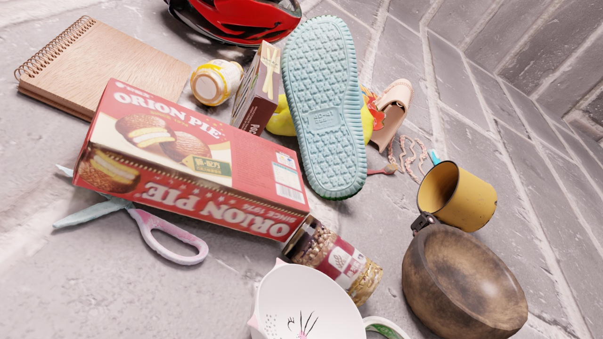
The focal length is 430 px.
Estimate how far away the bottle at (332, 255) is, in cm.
49.4
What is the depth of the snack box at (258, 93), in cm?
63.9
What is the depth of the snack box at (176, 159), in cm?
47.6
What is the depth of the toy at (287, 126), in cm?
72.8
